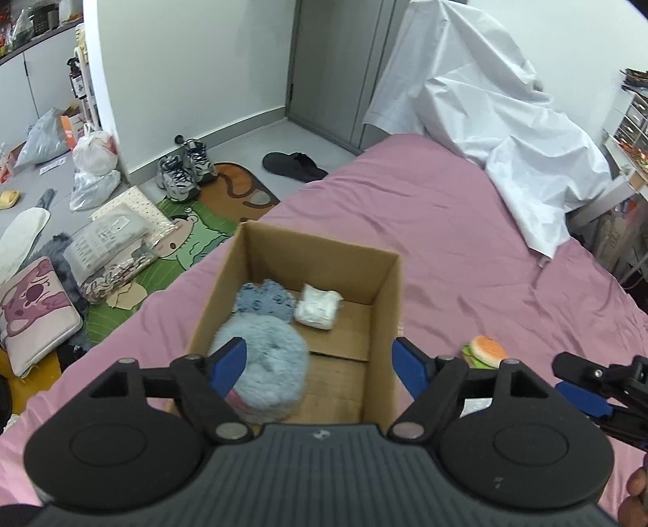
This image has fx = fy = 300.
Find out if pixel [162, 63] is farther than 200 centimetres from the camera no
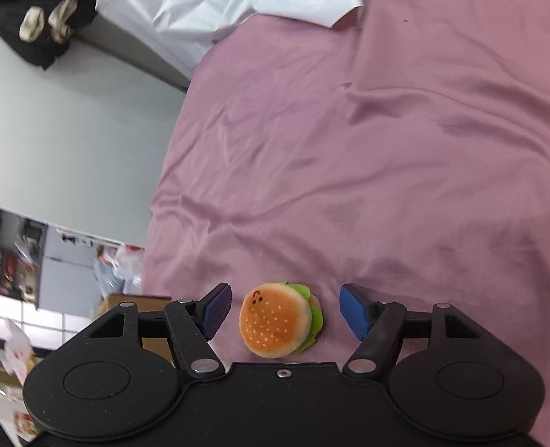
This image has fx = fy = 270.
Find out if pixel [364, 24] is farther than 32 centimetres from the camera no
